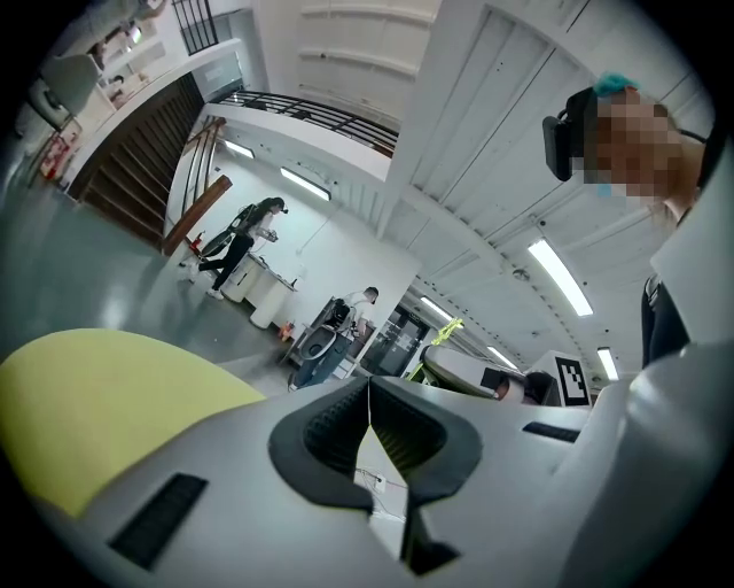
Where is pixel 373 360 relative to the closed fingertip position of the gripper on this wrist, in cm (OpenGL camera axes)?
(19.4, -173.6, -424.8)

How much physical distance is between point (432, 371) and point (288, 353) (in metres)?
2.45

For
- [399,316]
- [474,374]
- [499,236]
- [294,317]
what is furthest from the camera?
[399,316]

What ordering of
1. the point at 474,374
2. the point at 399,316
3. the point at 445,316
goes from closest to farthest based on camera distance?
the point at 474,374, the point at 445,316, the point at 399,316

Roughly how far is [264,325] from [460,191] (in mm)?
2938

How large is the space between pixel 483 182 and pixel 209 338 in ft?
9.20

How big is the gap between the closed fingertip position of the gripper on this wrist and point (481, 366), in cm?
10.1

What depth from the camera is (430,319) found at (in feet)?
14.13

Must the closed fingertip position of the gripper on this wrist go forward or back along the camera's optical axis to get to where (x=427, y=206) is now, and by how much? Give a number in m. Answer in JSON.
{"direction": "forward", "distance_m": 1.771}

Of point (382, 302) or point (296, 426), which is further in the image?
point (382, 302)

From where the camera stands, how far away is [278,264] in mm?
2776

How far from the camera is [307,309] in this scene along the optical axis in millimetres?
2671

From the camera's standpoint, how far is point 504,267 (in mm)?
1839

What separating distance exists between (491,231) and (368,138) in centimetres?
228.2

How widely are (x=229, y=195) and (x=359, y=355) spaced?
4.22 meters

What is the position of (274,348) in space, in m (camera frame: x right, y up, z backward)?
(-1.095, -0.682, -1.889)

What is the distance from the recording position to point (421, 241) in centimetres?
270.1

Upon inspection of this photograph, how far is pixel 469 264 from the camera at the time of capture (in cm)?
239.0

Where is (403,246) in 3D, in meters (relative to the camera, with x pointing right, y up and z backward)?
(0.695, 0.849, -3.104)

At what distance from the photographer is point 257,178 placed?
10.034 ft

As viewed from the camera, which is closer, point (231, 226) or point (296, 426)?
point (296, 426)

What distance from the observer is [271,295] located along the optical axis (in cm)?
220.9

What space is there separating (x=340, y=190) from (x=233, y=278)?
226.8 centimetres

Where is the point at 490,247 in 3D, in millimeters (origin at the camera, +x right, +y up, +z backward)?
(1561, 559, -1856)

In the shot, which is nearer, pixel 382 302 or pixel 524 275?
pixel 524 275

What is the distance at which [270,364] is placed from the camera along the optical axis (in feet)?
6.39

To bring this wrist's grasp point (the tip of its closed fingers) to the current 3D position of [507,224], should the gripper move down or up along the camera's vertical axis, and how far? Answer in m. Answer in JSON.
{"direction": "up", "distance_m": 0.792}
